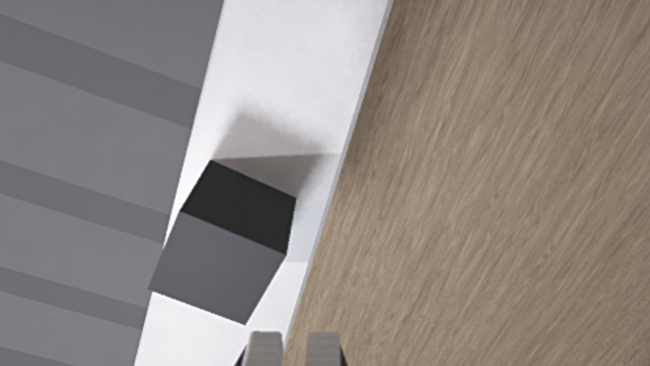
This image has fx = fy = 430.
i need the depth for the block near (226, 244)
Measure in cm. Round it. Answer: 14 centimeters
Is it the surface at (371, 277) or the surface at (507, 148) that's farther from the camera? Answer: The surface at (371, 277)
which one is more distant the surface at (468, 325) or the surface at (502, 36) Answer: The surface at (468, 325)
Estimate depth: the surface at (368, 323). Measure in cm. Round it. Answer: 126 centimeters
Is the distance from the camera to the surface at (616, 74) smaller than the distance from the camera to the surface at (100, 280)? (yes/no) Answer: No
